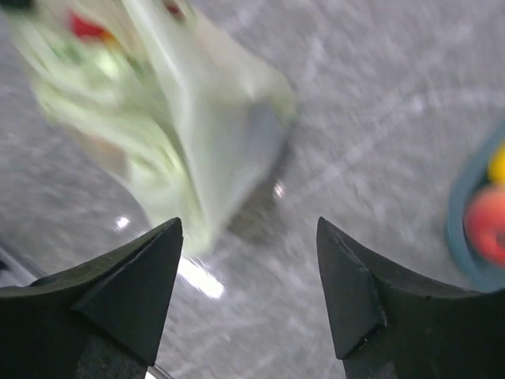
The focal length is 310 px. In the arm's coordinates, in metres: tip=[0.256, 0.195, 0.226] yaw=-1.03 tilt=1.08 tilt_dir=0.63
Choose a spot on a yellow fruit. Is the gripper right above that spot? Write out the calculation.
Yellow fruit: pixel (493, 171)
Spot straight below the gripper: (287, 240)
Gap right in the picture ≈ 0.216 m
Gap up in the picture ≈ 0.067 m
Picture right, in the arm's axes = (cos(yaw), sin(yaw)) = (cos(-1.03), sin(-1.03)) = (0.515, -0.857)
Picture up, in the arm's axes = (-sin(yaw), cos(yaw)) = (0.857, 0.515)
Move = gap right × picture right + gap up × picture up = 0.216 × (0.515, -0.857) + 0.067 × (0.857, 0.515) = (0.169, -0.151) m
Target = tip + move = (0.256, 0.195) + (0.169, -0.151) = (0.425, 0.044) m
Distance to move = √(0.169² + (-0.151)²) = 0.227 m
Lined up (within 0.02 m)? 0.227 ≥ 0.02, so no
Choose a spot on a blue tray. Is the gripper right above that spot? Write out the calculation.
Blue tray: pixel (486, 275)
Spot straight below the gripper: (287, 240)
Gap right in the picture ≈ 0.212 m
Gap up in the picture ≈ -0.039 m
Picture right, in the arm's axes = (cos(yaw), sin(yaw)) = (cos(-1.03), sin(-1.03)) = (0.515, -0.857)
Picture up, in the arm's axes = (-sin(yaw), cos(yaw)) = (0.857, 0.515)
Move = gap right × picture right + gap up × picture up = 0.212 × (0.515, -0.857) + (-0.039) × (0.857, 0.515) = (0.076, -0.202) m
Target = tip + move = (0.256, 0.195) + (0.076, -0.202) = (0.332, -0.007) m
Distance to move = √(0.076² + (-0.202)²) = 0.216 m
Lined up (within 0.02 m)? 0.216 ≥ 0.02, so no
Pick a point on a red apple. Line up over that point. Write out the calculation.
Red apple: pixel (484, 217)
Spot straight below the gripper: (287, 240)
Gap right in the picture ≈ 0.189 m
Gap up in the picture ≈ 0.018 m
Picture right, in the arm's axes = (cos(yaw), sin(yaw)) = (cos(-1.03), sin(-1.03)) = (0.515, -0.857)
Picture up, in the arm's axes = (-sin(yaw), cos(yaw)) = (0.857, 0.515)
Move = gap right × picture right + gap up × picture up = 0.189 × (0.515, -0.857) + 0.018 × (0.857, 0.515) = (0.113, -0.153) m
Target = tip + move = (0.256, 0.195) + (0.113, -0.153) = (0.369, 0.042) m
Distance to move = √(0.113² + (-0.153)²) = 0.190 m
Lined up before the move (within 0.02 m)? 0.190 ≥ 0.02, so no
